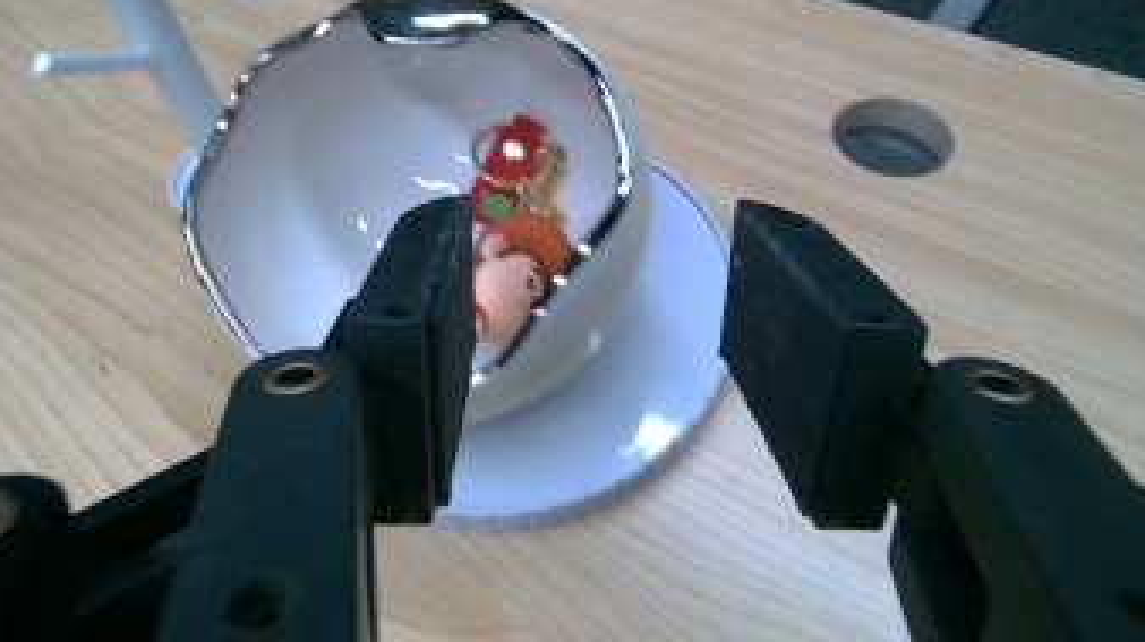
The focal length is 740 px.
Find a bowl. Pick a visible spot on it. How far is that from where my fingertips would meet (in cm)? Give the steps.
Where the fingertips would meet: pixel (600, 277), depth ≈ 11.2 cm
Bowl: pixel (436, 96), depth ≈ 26.6 cm
Forward = object depth − fingertip depth = 26.6 − 11.2 = 15.4 cm
Right of the fingertips ≈ -4.7 cm
Down from the fingertips ≈ -5.6 cm
Straight-line distance = √(forward² + right² + down²) = √(15.4² + (-4.7)² + (-5.6)²) = 17.0 cm
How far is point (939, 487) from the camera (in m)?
0.067
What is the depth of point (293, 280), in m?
0.244
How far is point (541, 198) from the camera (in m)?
0.258
